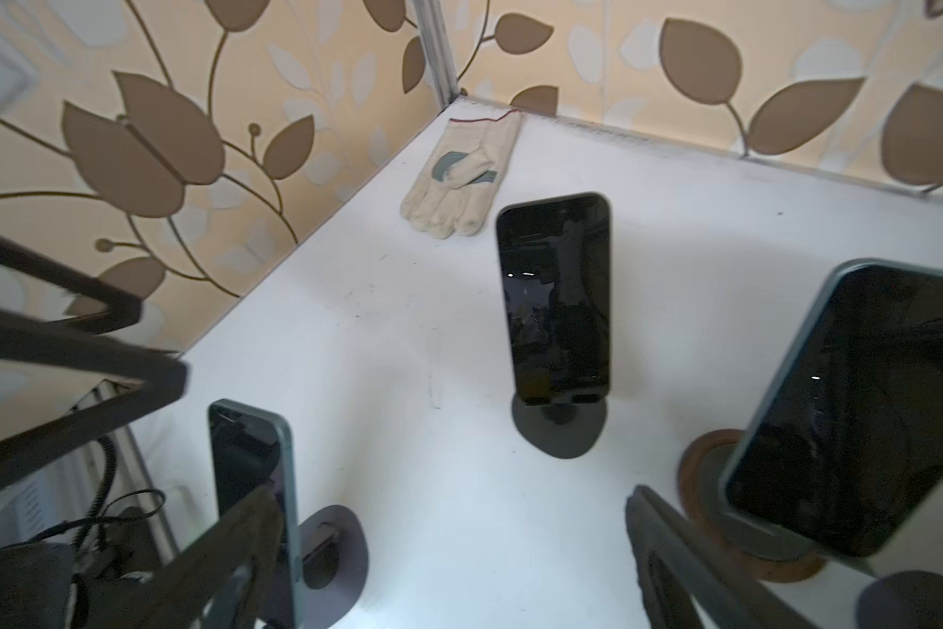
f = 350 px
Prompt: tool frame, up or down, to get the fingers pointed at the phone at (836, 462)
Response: down

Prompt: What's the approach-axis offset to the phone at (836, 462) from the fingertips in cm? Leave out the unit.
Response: 6.8

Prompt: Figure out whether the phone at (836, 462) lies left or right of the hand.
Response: right

